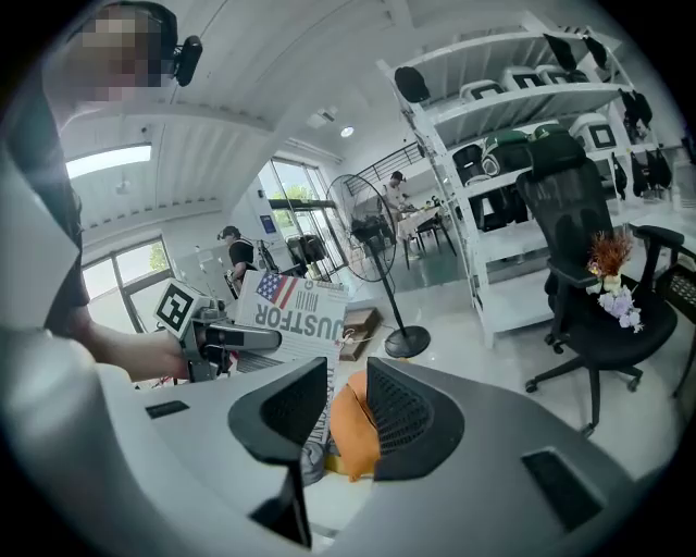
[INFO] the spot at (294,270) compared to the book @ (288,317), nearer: The book @ (288,317)
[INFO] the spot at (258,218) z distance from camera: 11.2 feet
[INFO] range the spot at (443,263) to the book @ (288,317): 7.5 feet
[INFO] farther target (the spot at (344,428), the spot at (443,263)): The spot at (443,263)
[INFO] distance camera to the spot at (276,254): 11.8 feet
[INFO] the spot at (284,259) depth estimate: 12.3 feet
